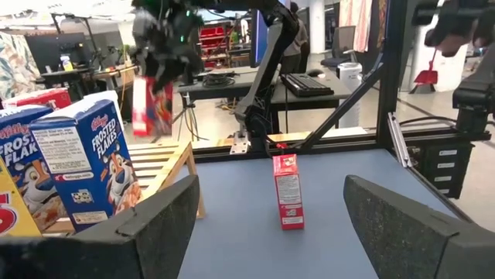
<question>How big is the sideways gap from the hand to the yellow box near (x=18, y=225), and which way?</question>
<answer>left: 17.2 cm</answer>
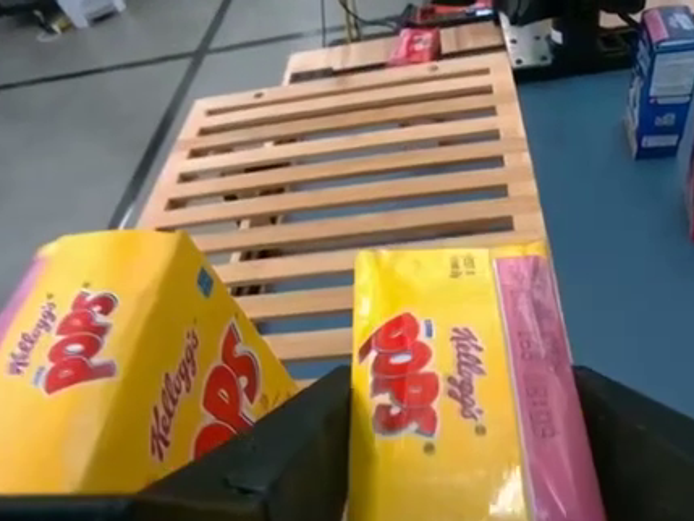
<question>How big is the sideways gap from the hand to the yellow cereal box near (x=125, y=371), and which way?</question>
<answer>left: 7.0 cm</answer>
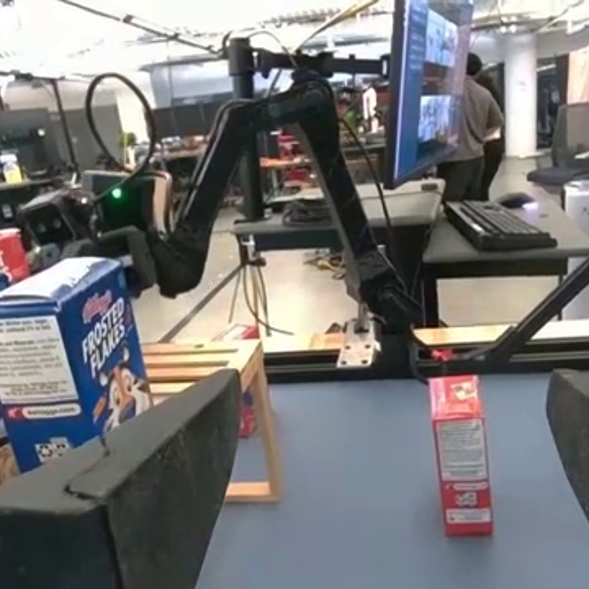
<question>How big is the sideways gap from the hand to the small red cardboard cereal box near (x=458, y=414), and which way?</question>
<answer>right: 7.6 cm</answer>
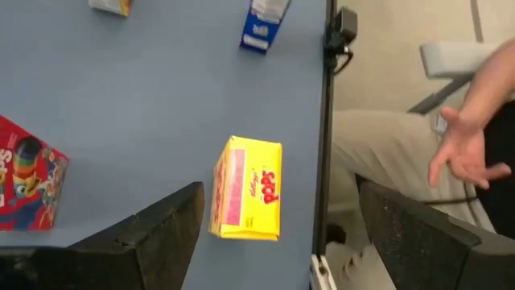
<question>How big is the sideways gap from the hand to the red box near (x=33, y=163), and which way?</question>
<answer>left: 18.7 cm</answer>
